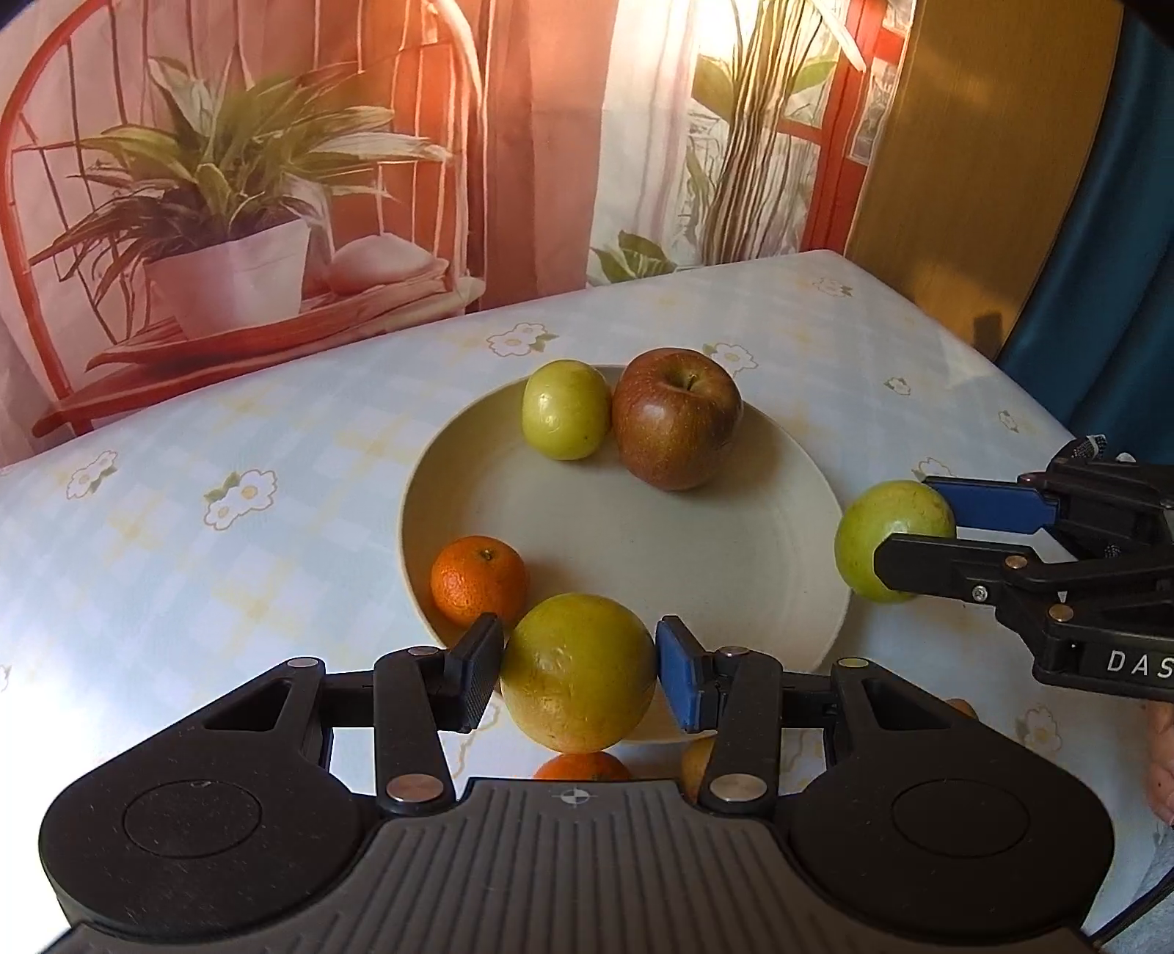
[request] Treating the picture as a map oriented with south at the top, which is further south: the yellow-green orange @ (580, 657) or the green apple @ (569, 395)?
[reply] the green apple
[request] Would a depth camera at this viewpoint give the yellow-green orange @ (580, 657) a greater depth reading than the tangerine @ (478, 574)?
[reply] no
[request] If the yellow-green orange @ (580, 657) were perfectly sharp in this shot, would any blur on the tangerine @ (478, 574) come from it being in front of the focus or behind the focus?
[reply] behind the focus
